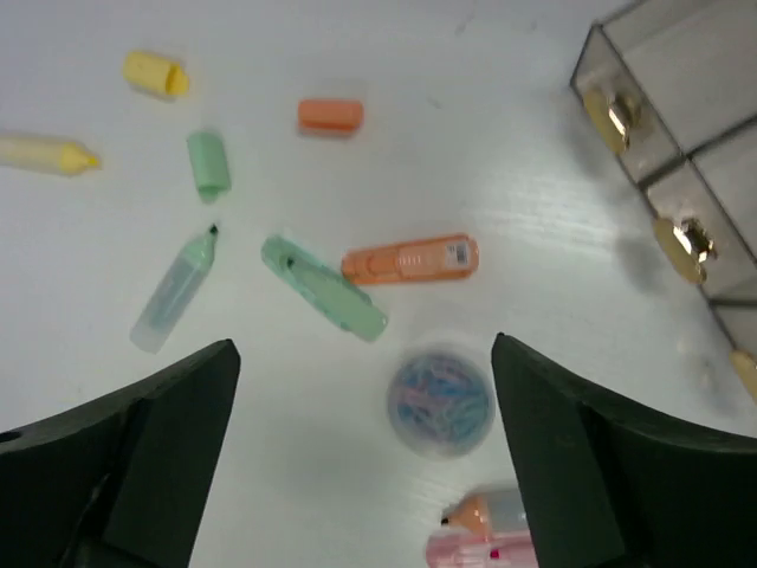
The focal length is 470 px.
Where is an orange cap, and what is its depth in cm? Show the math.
Pixel: (319, 115)
Edge pixels: (298, 115), (362, 117)
Apparent size = √((362 − 298)² + (117 − 115)²) = 64 px
Physical size ≈ 4.1 cm
Distance from the camera = focal length × physical size ÷ apparent size = 470 × 4.1 ÷ 64 = 30.1 cm
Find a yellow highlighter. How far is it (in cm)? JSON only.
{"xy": [51, 154], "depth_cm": 34.1}
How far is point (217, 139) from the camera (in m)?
0.327
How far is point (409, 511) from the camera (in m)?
0.301
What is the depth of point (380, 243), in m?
0.308
